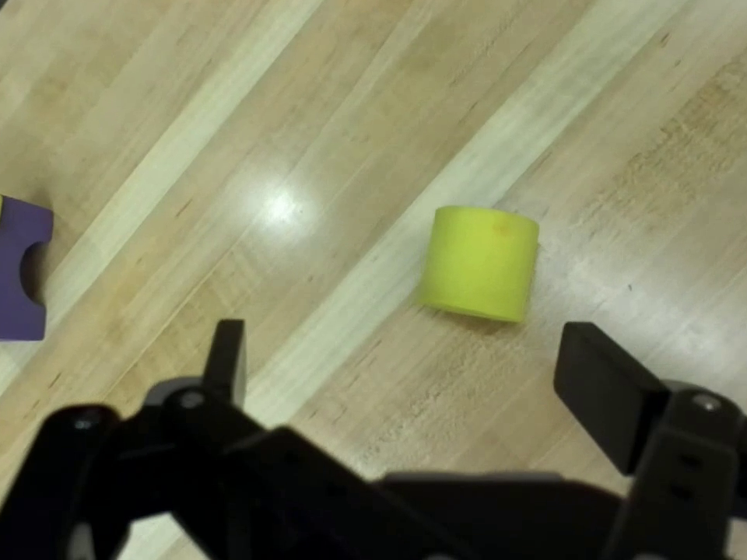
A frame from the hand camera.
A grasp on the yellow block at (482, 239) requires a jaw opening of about 37 mm.
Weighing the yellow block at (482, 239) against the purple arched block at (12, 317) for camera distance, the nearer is the yellow block.
